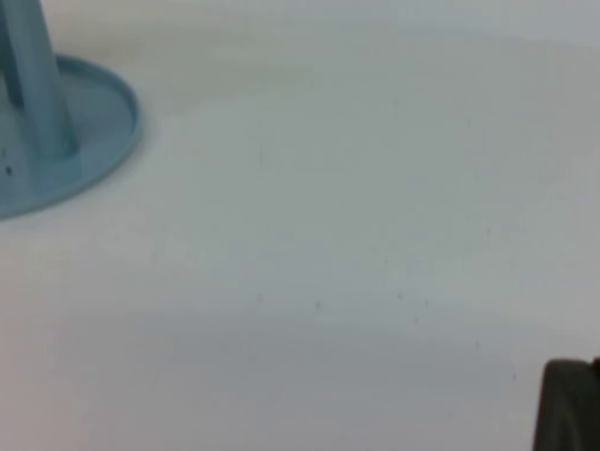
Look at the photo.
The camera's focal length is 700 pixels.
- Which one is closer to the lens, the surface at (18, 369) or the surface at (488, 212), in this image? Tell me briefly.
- the surface at (18, 369)
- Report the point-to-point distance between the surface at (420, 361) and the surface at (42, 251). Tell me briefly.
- Approximately 18.0 cm.
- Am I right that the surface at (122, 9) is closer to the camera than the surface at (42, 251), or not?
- No
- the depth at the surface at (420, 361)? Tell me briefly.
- It's about 29.1 cm away.
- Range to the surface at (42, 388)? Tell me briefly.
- Close to 28.0 cm.
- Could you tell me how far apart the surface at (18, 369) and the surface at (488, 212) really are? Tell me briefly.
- I'd say 23.0 cm.
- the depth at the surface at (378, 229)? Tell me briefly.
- 34.9 cm or so.
